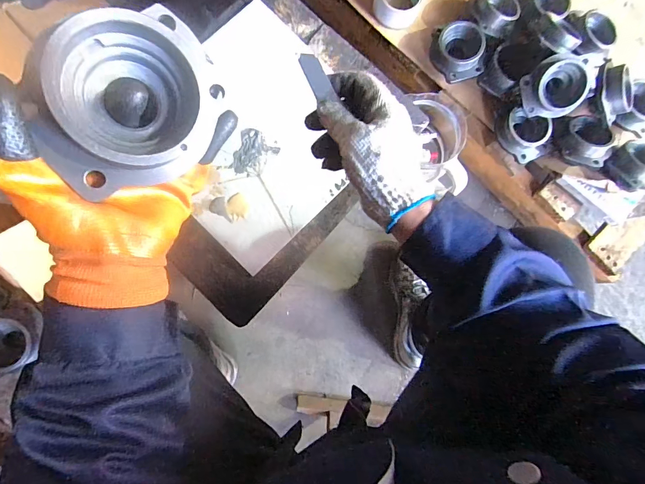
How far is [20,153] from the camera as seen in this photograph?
0.646 feet

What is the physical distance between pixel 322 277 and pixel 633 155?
70.0cm

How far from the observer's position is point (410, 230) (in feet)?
0.97

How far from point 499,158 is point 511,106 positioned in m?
0.11

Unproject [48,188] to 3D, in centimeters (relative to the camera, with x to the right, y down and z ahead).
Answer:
(-15.8, -3.1, 21.2)

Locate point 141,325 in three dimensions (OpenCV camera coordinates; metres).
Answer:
(-0.126, 0.058, 0.254)

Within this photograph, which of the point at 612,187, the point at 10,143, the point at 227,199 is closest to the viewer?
the point at 10,143

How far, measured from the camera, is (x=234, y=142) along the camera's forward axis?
543 mm

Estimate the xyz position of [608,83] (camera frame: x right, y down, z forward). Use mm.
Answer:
(559, -311, 716)

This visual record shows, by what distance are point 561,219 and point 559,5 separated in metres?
0.46

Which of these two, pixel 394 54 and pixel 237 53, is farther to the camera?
pixel 394 54

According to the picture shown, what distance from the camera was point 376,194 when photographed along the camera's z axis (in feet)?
0.96

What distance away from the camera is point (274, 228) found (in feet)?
1.75

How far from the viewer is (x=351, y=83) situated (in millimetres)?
319

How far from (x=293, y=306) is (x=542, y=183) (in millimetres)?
613

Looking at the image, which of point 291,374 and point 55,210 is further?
point 291,374

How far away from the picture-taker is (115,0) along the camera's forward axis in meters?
0.87

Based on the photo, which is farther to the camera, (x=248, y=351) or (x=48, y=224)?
(x=248, y=351)

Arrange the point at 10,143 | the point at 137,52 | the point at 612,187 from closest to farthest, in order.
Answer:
1. the point at 10,143
2. the point at 137,52
3. the point at 612,187

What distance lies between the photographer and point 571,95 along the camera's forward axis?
0.71m

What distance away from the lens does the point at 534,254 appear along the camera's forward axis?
0.29 meters

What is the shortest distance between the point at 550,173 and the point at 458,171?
23.9 cm

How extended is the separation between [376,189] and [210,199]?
318 mm
